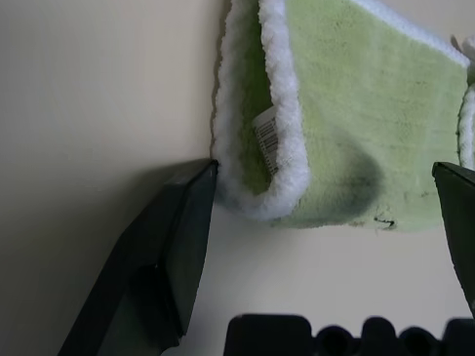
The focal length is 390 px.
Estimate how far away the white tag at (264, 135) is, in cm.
12.8
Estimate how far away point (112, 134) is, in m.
0.11
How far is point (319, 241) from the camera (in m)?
0.18
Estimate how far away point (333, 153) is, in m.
0.15
